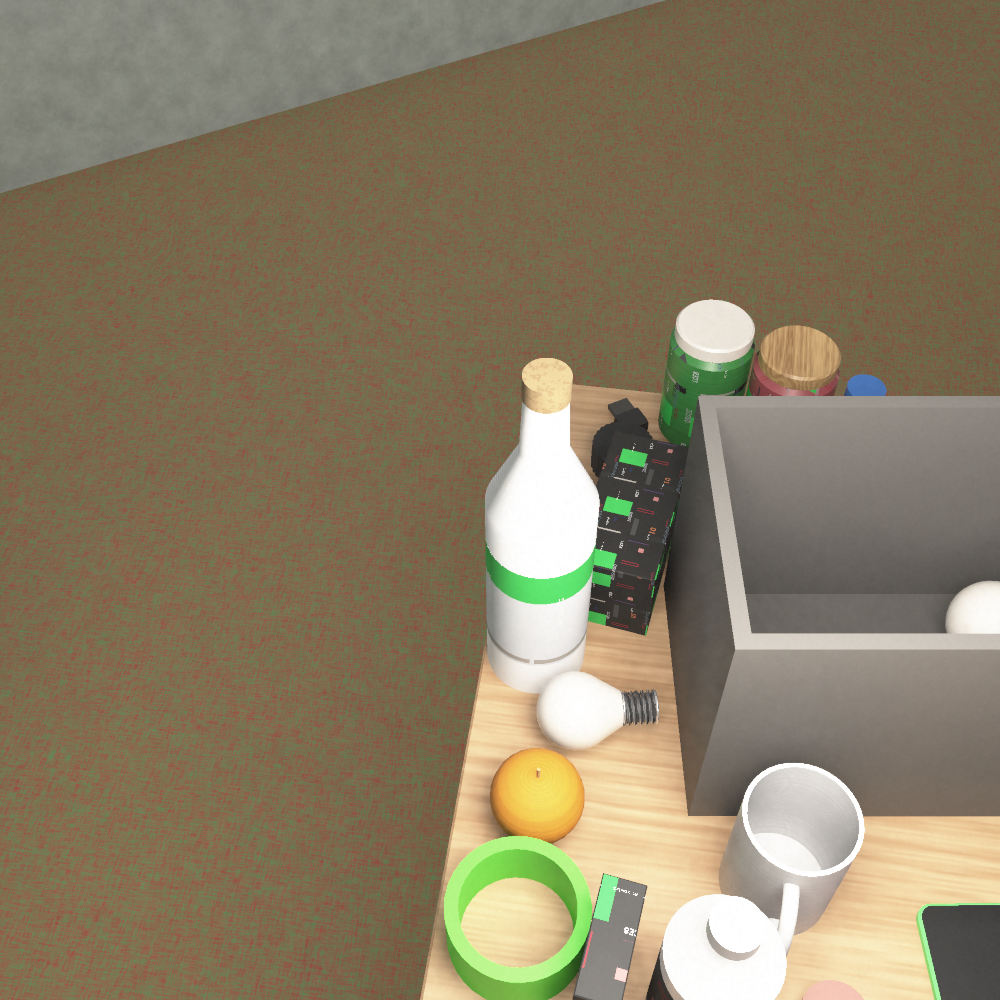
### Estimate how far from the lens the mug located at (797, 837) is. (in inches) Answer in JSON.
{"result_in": 32.3}

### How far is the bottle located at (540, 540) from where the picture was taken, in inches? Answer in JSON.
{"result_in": 29.9}

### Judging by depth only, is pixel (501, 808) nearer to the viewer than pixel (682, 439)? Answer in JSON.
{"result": true}

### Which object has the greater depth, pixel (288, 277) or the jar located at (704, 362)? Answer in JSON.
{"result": "pixel (288, 277)"}

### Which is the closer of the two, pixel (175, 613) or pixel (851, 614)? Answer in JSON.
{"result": "pixel (851, 614)"}

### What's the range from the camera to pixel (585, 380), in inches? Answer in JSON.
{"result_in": 96.0}

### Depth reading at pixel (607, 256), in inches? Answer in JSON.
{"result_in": 106.0}

